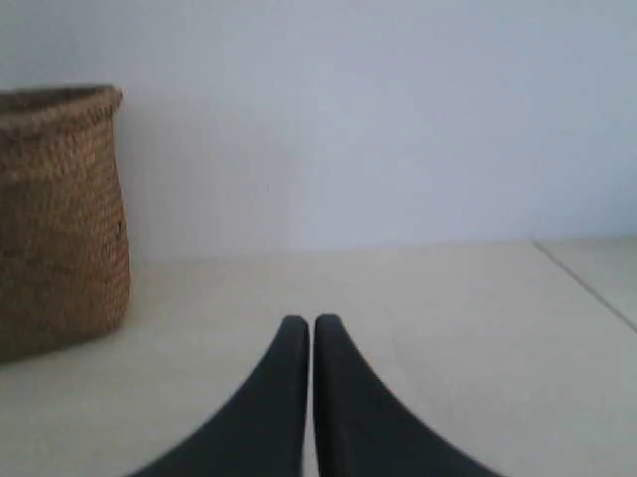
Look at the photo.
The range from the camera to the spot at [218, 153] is 63.1 cm.
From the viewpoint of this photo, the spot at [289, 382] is 8.4 cm away.
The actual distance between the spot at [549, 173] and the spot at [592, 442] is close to 38.9 cm.
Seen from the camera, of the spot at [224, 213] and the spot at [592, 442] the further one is the spot at [224, 213].
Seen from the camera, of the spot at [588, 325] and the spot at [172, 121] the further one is the spot at [172, 121].
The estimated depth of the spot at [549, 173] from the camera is 67.3 cm.
